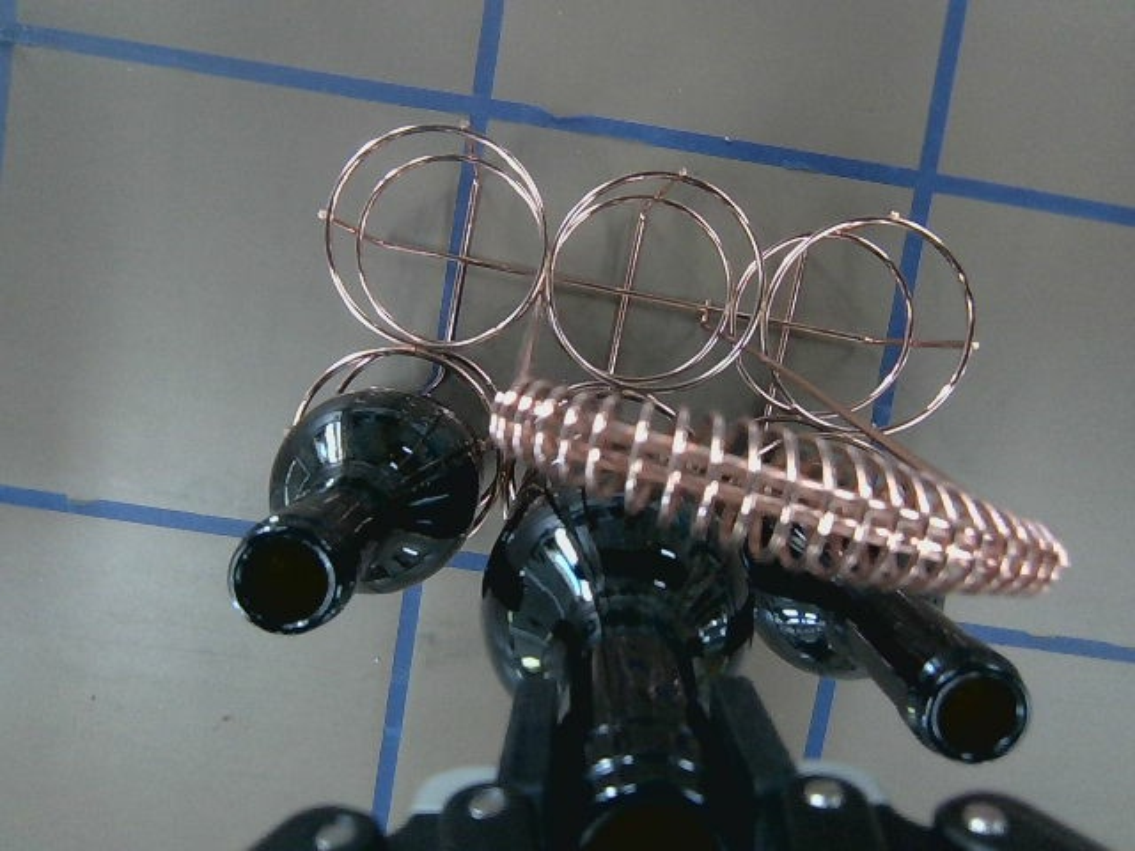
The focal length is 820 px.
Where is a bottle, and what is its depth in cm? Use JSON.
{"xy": [376, 474], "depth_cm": 24.2}
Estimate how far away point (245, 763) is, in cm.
46.2
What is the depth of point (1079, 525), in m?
0.457
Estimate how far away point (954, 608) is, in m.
0.461
